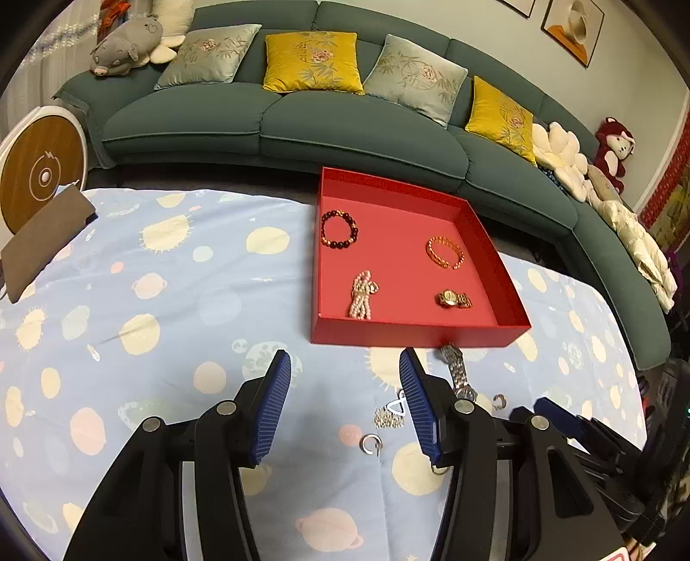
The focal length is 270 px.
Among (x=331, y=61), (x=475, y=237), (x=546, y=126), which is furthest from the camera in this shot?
(x=546, y=126)

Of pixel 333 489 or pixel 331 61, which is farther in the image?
pixel 331 61

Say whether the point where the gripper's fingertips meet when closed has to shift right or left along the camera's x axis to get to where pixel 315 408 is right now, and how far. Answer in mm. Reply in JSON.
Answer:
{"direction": "left", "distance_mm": 25}

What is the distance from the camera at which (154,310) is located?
0.213m

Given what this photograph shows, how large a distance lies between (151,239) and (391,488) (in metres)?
0.363

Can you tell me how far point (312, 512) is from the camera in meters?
0.148

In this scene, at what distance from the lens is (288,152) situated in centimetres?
74.5

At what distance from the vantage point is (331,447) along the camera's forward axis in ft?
0.608

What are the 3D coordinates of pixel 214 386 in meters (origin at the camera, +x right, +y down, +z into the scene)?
(-0.109, 0.080, 0.192)

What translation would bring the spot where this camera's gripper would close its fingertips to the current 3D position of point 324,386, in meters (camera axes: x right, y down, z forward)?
(-0.019, 0.046, 0.086)

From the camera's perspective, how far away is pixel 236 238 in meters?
0.293

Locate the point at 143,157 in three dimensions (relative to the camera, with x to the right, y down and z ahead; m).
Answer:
(-0.771, -0.504, 0.702)

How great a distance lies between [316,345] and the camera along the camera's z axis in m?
0.238

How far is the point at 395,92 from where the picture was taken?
90.8 centimetres

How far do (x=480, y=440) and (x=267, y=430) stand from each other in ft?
0.223

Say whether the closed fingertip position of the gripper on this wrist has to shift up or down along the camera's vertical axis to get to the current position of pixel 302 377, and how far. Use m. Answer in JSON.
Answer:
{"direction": "down", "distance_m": 0.039}

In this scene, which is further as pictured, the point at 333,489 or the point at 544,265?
the point at 544,265

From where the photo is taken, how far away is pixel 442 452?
0.211ft

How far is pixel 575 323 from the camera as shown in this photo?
0.355m

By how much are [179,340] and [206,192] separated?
0.228 m

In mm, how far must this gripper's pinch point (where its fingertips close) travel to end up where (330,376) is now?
101

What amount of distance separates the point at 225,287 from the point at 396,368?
0.185 m

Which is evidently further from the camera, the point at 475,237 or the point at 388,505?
the point at 475,237

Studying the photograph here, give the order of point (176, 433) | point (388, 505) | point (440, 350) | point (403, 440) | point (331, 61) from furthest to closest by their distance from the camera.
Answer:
point (331, 61)
point (440, 350)
point (403, 440)
point (388, 505)
point (176, 433)

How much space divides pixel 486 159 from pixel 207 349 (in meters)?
1.037

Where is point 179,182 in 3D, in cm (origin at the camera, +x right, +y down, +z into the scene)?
(-72.7, -46.6, 92.8)

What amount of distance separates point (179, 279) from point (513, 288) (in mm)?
382
